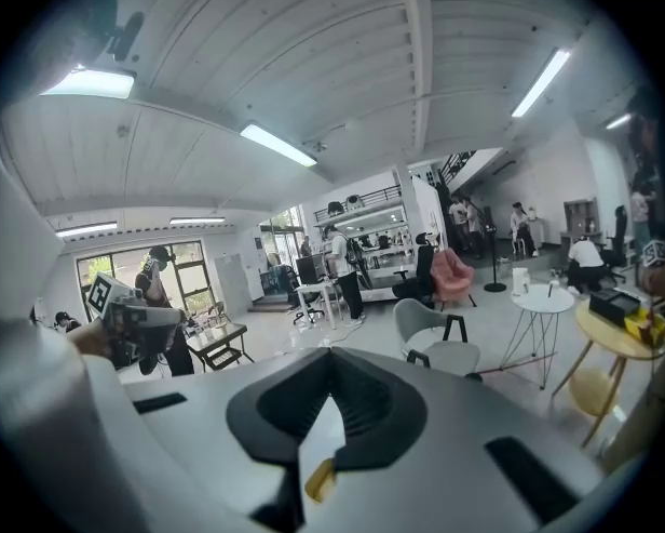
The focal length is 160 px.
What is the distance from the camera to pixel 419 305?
109.7cm

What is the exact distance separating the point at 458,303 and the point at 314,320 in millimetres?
2571

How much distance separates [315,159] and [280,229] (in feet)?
11.768

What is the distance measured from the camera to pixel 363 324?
2.487m

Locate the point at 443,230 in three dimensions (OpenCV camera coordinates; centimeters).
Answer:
(323.6, -103.7, 417.6)

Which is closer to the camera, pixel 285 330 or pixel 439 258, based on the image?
pixel 439 258

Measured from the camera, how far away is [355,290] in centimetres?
254.3

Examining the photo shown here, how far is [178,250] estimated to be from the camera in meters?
3.546

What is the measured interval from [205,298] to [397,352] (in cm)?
524.2

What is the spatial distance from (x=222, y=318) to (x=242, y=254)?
2235 mm

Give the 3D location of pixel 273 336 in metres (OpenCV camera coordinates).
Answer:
(-1.074, 1.291, 2.735)

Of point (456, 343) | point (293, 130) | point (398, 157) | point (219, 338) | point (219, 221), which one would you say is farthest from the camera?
point (219, 221)

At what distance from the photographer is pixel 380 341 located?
1952 millimetres

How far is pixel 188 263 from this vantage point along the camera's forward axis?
3794 mm

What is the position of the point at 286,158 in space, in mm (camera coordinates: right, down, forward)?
(-736, -1753, 2285)

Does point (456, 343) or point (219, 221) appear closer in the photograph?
point (456, 343)

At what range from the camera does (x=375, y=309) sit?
291.0cm

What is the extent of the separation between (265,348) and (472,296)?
3508 millimetres

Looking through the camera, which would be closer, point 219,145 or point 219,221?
point 219,145

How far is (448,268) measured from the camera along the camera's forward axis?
2327 millimetres

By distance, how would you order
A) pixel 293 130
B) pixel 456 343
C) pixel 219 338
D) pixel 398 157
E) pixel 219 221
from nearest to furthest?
pixel 456 343 → pixel 219 338 → pixel 293 130 → pixel 398 157 → pixel 219 221

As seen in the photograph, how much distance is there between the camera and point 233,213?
3.880 metres

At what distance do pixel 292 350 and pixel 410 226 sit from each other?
2.894m
